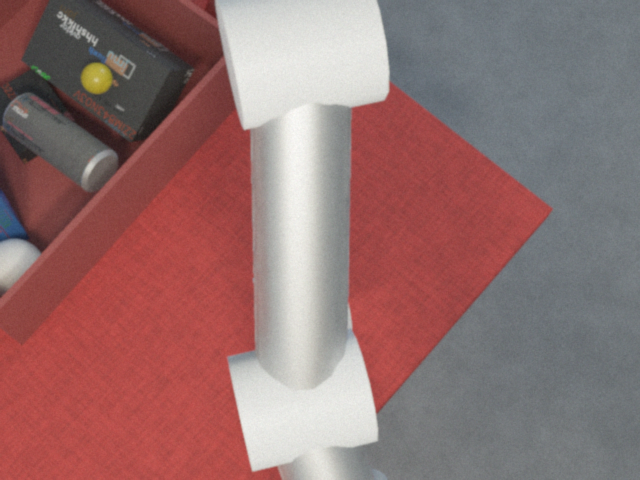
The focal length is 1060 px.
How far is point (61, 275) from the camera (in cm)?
113.6
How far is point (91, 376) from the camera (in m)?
1.157
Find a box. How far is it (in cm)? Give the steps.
Position in the image: (117, 48)
Opposite edges: (77, 102), (132, 25)
Span in the image = √((132 − 77)² + (102 − 25)²) = 95 px
True span ≈ 10.9 cm
Distance from the camera = focal length × true span / span in the image = 1060 × 10.9 / 95 = 121.6 cm
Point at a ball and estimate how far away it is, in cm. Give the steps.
Position in the image: (96, 78)
Opposite edges: (81, 78), (112, 78)
Span in the image = 112 − 81 = 31 px
True span ≈ 3.3 cm
Distance from the camera = focal length × true span / span in the image = 1060 × 3.3 / 31 = 112.8 cm
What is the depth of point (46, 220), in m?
1.213
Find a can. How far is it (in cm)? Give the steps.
Position in the image: (60, 142)
Opposite edges: (9, 104), (109, 178)
Span in the image = √((109 − 9)² + (178 − 104)²) = 124 px
True span ≈ 14.0 cm
Distance from the camera = focal length × true span / span in the image = 1060 × 14.0 / 124 = 119.7 cm
